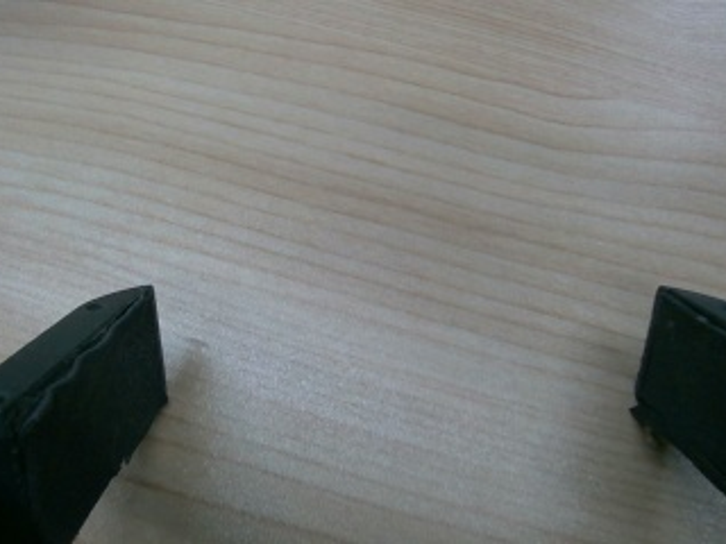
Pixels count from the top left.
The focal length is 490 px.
In this photo, of the surface at (x=663, y=157) and the surface at (x=82, y=427), the more distant one is the surface at (x=663, y=157).
The distance separating the surface at (x=663, y=157) and the surface at (x=518, y=207) is roughly 4.1 centimeters.
The distance from the surface at (x=82, y=427) to the surface at (x=479, y=189) is 9.3 centimeters.
Checking the surface at (x=141, y=198) against the surface at (x=502, y=51), the farther from the camera turns out to be the surface at (x=502, y=51).
